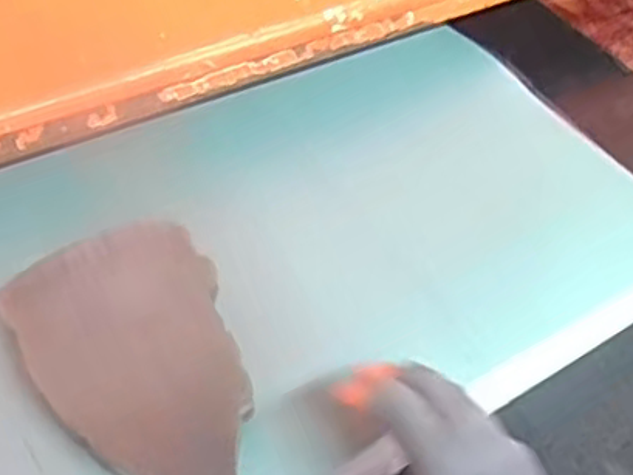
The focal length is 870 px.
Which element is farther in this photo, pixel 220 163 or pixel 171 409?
pixel 220 163

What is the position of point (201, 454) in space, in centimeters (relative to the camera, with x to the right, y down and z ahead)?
(-5.9, 11.3, 45.4)

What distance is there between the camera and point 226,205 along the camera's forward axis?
0.623m

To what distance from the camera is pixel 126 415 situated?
1.532 ft

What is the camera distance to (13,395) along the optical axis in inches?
19.41

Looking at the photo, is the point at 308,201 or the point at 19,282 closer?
the point at 19,282

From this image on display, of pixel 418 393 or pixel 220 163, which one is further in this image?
pixel 220 163

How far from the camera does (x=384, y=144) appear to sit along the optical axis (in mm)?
655

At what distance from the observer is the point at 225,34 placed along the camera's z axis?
0.596m

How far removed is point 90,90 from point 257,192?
137 millimetres

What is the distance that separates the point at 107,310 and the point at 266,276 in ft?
0.432

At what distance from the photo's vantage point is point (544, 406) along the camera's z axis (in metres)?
0.538

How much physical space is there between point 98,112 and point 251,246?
0.454 feet

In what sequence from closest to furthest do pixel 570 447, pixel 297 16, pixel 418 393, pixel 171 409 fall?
pixel 418 393 → pixel 171 409 → pixel 570 447 → pixel 297 16

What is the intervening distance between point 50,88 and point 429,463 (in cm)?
33.4

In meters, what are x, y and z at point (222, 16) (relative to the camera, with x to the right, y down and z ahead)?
(-0.064, -0.150, 0.587)

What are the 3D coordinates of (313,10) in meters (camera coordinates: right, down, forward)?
(-0.002, -0.162, 0.616)

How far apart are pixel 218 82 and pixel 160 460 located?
0.896 feet

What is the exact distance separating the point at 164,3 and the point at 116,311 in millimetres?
203

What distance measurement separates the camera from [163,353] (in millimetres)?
493

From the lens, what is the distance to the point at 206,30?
1.925 feet

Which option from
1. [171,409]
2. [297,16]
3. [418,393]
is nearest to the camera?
[418,393]

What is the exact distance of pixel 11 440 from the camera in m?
0.481
